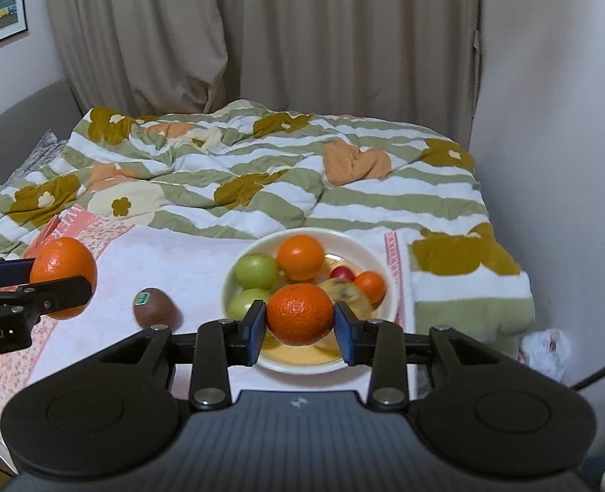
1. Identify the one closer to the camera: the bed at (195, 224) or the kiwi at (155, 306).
The kiwi.
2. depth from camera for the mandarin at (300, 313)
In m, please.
Around 0.131 meters.
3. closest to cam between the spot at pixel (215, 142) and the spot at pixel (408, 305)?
The spot at pixel (408, 305).
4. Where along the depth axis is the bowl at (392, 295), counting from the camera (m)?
Around 0.321 meters.
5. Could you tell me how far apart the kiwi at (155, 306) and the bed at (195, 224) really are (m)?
Around 0.485 meters.
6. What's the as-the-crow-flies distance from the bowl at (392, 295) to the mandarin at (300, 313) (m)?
Around 0.216 meters.
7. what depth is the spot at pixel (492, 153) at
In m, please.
Around 0.945 meters.
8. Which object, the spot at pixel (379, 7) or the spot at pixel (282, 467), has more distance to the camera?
The spot at pixel (379, 7).
